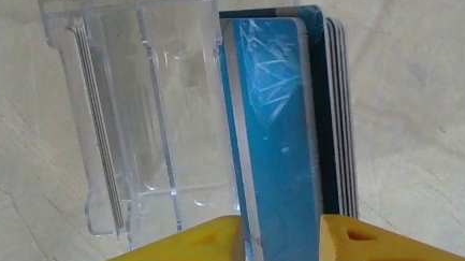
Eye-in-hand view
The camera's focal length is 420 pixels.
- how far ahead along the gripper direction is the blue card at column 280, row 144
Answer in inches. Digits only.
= 0.8
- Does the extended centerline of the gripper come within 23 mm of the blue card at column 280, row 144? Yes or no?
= Yes
